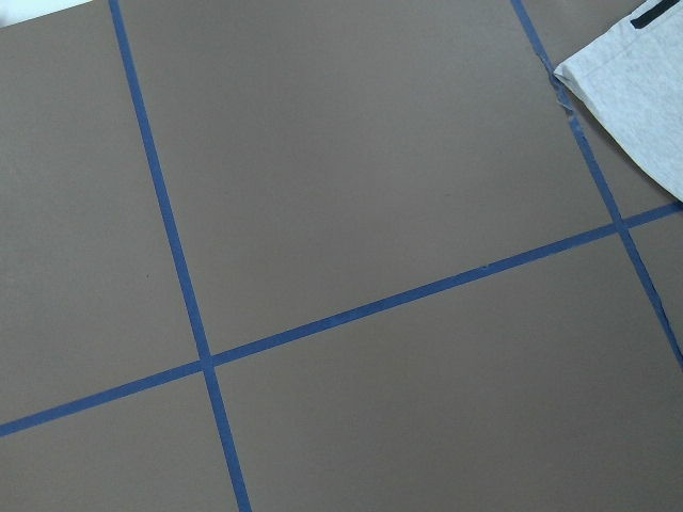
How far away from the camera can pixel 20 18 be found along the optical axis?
0.529 meters

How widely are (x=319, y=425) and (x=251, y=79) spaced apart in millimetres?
342

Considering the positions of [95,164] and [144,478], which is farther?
[95,164]

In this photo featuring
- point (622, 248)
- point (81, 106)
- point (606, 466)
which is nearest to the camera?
point (606, 466)

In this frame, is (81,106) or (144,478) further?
(81,106)

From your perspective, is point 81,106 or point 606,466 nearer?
point 606,466

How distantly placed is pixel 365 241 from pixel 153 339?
0.702 ft

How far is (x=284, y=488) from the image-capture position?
0.424 metres

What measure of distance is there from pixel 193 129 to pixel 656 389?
0.492 m

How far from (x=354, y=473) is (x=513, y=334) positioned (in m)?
0.186

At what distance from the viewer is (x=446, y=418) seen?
43.3 cm

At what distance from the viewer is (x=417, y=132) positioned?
19.20 inches

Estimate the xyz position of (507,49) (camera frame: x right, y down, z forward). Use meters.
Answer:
(0.168, -0.213, 0.505)

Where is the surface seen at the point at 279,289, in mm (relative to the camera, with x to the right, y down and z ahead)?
(-58, 28, 458)

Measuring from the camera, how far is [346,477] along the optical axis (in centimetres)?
42.5

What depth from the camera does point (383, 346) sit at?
1.466ft

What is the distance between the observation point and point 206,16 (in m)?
0.517

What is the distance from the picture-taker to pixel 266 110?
495 mm

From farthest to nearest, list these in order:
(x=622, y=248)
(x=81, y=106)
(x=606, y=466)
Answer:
(x=81, y=106) → (x=622, y=248) → (x=606, y=466)

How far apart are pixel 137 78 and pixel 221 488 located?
0.402 metres

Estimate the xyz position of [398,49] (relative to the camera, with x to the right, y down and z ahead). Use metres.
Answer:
(0.058, -0.214, 0.507)

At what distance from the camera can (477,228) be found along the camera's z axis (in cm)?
46.7

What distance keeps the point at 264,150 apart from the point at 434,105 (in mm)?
175
